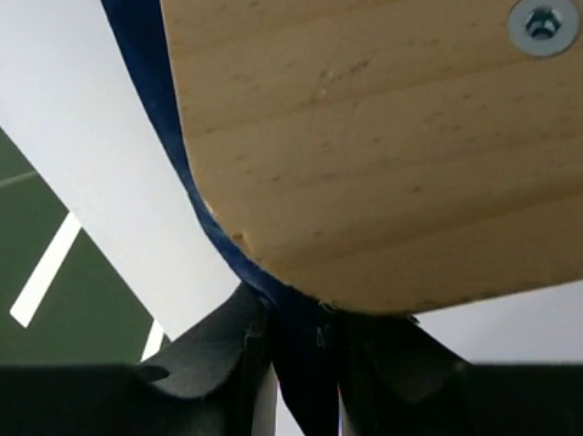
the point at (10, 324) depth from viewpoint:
1061 mm
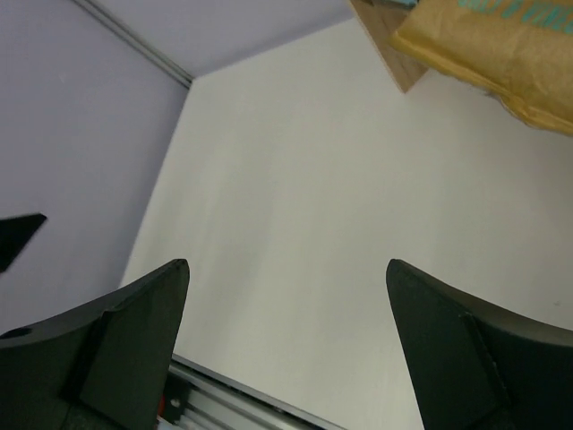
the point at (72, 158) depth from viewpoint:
816 mm
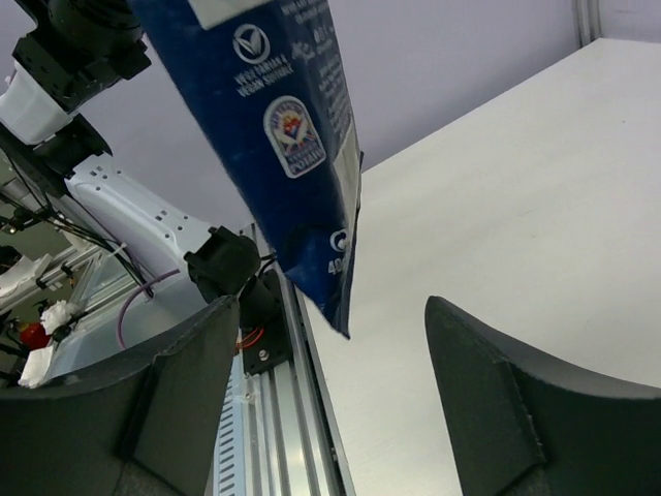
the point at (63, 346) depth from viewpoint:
854 mm
